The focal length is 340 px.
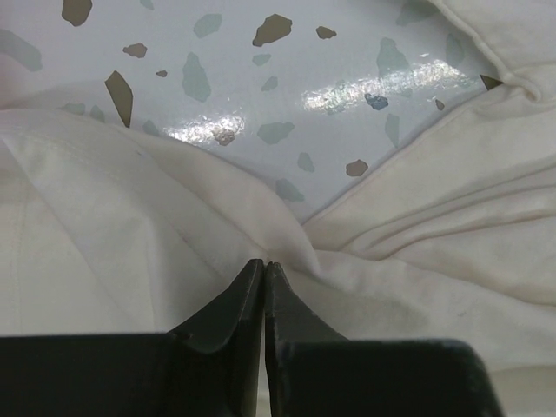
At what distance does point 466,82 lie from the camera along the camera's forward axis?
0.492 feet

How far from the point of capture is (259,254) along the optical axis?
15.0 cm

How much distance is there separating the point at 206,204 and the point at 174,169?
0.087 feet

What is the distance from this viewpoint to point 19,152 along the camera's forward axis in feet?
0.390

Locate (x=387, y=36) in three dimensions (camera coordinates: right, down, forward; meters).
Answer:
(0.046, -0.077, 0.148)

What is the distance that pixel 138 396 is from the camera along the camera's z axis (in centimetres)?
3.0

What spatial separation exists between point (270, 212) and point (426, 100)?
0.087 m

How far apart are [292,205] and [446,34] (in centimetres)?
10.2

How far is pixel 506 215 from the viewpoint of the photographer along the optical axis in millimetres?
142

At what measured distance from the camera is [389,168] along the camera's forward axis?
0.159 m

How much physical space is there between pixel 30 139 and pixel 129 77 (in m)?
0.058

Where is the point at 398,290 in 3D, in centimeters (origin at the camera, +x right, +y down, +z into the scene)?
(4.5, 3.1, 13.3)

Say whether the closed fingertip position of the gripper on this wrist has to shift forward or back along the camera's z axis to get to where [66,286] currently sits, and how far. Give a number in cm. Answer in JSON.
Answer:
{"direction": "forward", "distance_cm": 3.8}

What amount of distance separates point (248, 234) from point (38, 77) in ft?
0.419

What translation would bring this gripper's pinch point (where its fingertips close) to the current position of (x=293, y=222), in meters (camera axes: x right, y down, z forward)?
(0.012, -0.019, 0.001)

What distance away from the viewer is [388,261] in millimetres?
139

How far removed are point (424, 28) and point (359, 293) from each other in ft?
0.386

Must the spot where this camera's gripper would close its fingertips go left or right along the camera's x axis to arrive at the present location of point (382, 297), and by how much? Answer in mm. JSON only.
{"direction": "right", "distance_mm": 48}

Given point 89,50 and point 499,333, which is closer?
point 499,333

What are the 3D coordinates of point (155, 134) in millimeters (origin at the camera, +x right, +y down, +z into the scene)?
(-63, -38, 164)

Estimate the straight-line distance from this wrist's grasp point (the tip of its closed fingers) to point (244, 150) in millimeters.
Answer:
57

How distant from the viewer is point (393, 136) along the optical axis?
15.8 cm

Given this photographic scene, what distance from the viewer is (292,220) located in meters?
0.150

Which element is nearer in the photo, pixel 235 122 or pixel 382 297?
pixel 382 297
